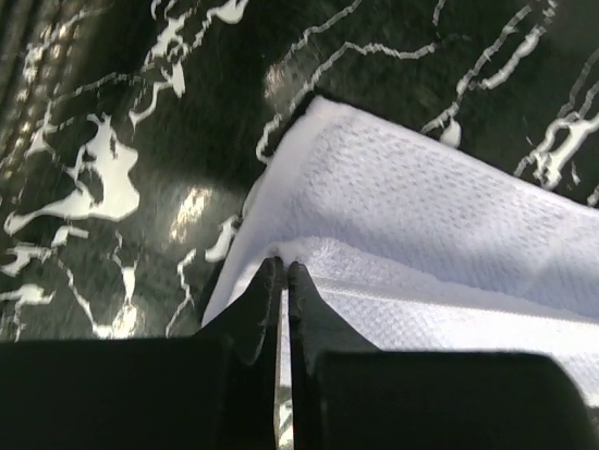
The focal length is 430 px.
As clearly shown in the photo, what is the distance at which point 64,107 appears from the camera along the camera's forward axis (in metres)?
0.134

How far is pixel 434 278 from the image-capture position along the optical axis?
20.2cm

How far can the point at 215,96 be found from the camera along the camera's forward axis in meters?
0.142

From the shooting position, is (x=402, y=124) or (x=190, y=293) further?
(x=190, y=293)

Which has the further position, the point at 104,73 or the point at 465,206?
the point at 465,206

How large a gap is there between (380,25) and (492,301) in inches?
5.89

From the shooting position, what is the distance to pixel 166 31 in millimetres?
128

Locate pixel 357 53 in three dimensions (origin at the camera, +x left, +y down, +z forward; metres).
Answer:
(-0.020, -0.058, 0.144)

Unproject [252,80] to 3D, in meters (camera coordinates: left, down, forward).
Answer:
(0.016, -0.049, 0.142)

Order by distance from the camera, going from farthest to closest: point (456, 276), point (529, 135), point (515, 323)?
1. point (515, 323)
2. point (456, 276)
3. point (529, 135)

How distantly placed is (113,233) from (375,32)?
0.120 metres

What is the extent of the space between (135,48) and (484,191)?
147mm

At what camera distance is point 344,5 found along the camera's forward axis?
0.135 metres

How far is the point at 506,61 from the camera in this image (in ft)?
0.515

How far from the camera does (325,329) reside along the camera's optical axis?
0.085 m

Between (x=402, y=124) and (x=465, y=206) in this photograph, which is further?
(x=465, y=206)

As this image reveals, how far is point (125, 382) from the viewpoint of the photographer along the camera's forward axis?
0.104 ft

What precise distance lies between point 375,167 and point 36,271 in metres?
0.139

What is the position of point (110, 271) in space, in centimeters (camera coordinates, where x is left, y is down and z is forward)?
(7.7, 1.9, 17.1)

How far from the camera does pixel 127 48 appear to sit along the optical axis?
12.8cm

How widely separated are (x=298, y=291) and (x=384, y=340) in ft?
0.390

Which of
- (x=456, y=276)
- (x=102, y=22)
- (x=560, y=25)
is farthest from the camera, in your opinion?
(x=456, y=276)

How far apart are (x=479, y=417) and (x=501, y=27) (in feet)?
0.515
